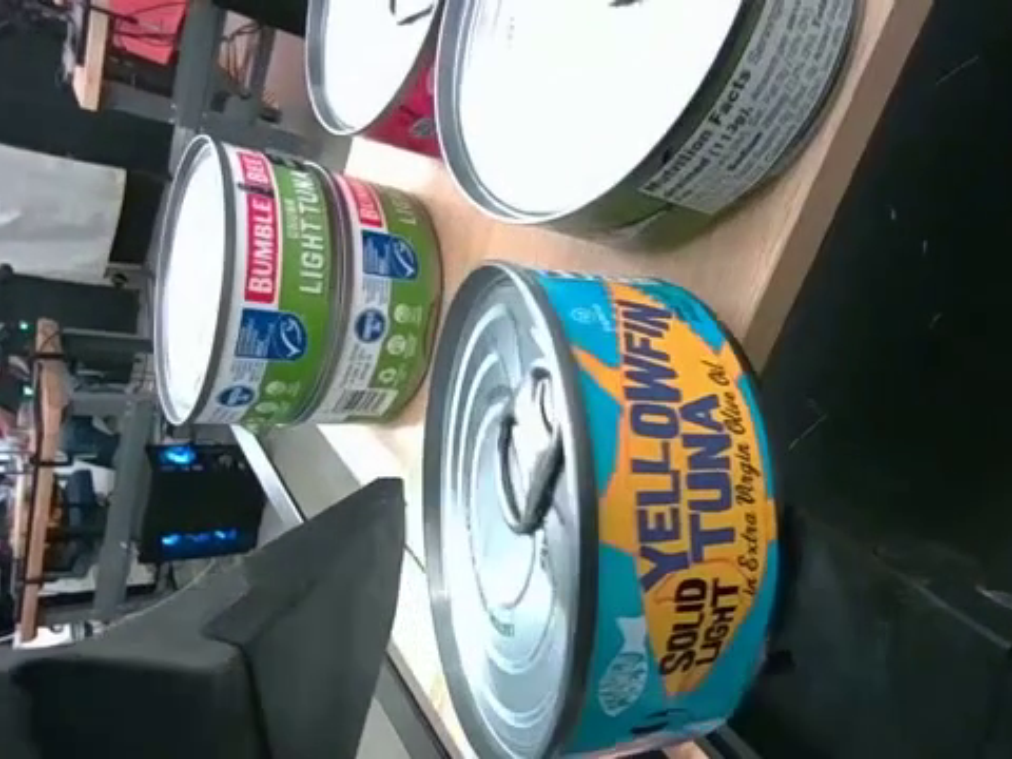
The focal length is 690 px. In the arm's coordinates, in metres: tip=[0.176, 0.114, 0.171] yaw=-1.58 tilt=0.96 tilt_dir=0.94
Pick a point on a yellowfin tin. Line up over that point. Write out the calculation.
Yellowfin tin: pixel (591, 517)
Where the gripper would land: (965, 494)
Offset right in the picture: about 0.020 m, ignoring height (the point only appears left of the landing spot because of the viewpoint)
Offset up in the picture: about -0.001 m
Picture right, in the arm's axes = (cos(yaw), sin(yaw)) = (cos(-1.58), sin(-1.58)) = (-0.009, -1.000)
Picture up, in the arm's axes = (-sin(yaw), cos(yaw)) = (1.000, -0.009)
Move = offset right * picture right + offset up * picture up = 0.020 * (-0.009, -1.000) + (-0.001) * (1.000, -0.009) = (-0.001, -0.020) m
New position = tip + move = (0.176, 0.114) + (-0.001, -0.020) = (0.175, 0.094) m
Length of the move = sqrt((-0.001)^2 + (-0.020)^2) = 0.02002 m
Lined up to begin with (within 0.02 m)? 0.02002 >= 0.02, so no
